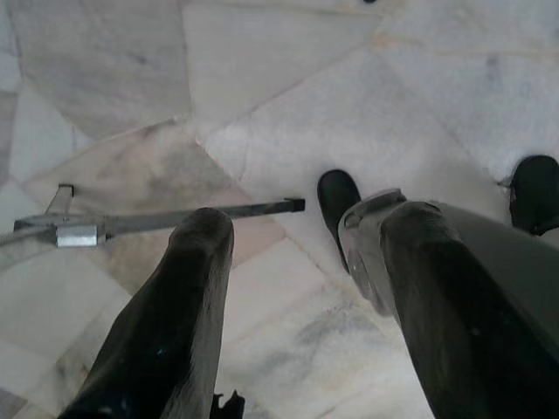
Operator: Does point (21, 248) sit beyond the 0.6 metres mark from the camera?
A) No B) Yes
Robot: A)
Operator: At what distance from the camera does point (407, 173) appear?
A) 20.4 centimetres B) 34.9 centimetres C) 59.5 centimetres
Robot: C)
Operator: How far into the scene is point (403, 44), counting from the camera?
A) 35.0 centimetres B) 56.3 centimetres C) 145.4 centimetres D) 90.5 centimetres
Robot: B)
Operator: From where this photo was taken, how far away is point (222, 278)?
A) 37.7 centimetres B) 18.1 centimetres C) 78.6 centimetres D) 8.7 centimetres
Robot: D)
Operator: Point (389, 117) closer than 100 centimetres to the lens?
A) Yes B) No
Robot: A)
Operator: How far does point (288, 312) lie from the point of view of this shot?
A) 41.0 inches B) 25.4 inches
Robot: B)
